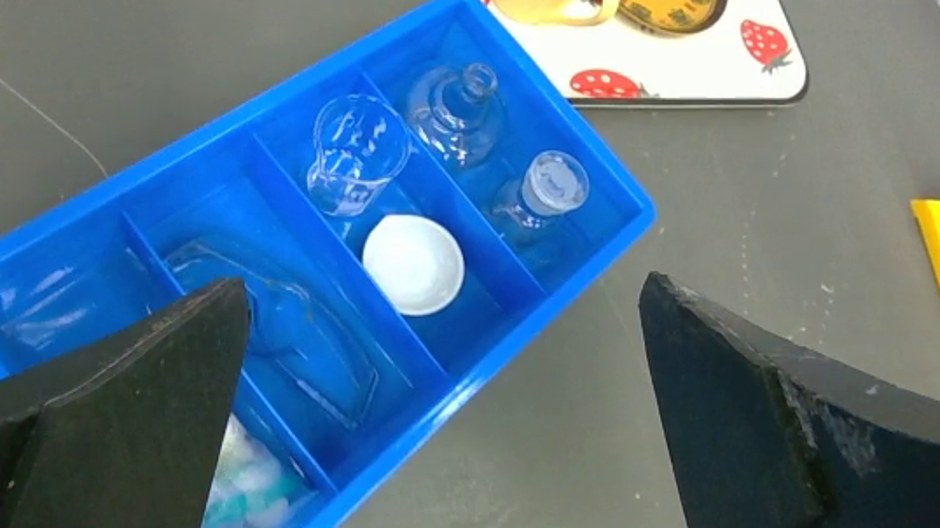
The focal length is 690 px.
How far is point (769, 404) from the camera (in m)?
0.089
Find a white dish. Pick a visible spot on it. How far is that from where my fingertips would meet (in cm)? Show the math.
Where the fingertips would meet: pixel (441, 294), depth: about 14.9 cm
White dish: pixel (411, 256), depth: about 43.2 cm
Forward = object depth - fingertip depth = 43.2 - 14.9 = 28.3 cm
Right of the fingertips: about -1.7 cm
Down from the fingertips: about 1.3 cm
Straight-line distance = sqrt(forward^2 + right^2 + down^2) = sqrt(28.3^2 + (-1.7)^2 + 1.3^2) = 28.4 cm
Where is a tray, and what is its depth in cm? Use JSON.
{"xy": [739, 60], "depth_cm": 62.7}
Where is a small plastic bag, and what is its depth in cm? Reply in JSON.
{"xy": [255, 497], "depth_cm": 33.8}
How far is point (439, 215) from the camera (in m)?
0.451
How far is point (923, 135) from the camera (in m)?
0.683
